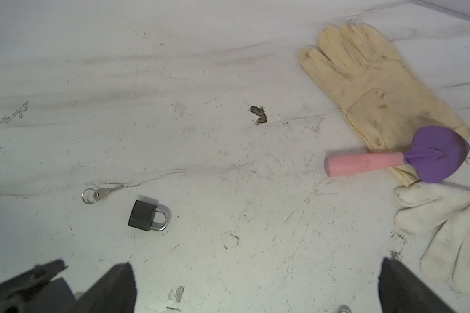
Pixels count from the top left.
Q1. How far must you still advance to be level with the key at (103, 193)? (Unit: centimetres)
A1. 24.8 centimetres.

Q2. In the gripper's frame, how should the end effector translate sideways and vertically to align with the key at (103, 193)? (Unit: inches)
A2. Left: 8.1 inches, then down: 7.2 inches.

